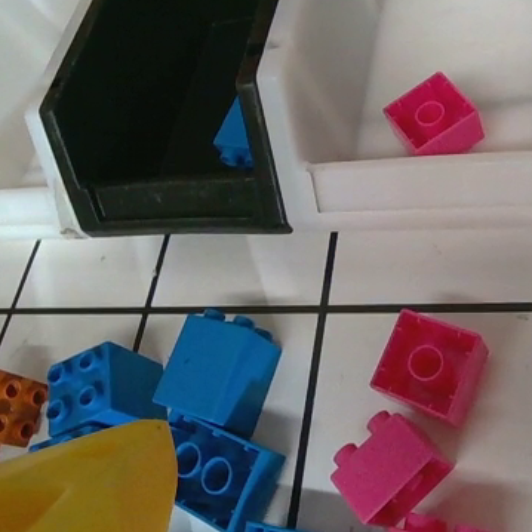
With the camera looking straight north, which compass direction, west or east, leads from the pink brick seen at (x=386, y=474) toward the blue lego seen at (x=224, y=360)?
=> west
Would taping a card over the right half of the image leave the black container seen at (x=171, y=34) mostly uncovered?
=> yes
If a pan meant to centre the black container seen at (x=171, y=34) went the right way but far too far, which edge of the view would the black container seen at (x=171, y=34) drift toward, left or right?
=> right
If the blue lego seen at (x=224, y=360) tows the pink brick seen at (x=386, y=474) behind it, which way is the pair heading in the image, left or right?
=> left
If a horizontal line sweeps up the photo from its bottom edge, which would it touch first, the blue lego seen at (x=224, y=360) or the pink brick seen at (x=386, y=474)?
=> the pink brick
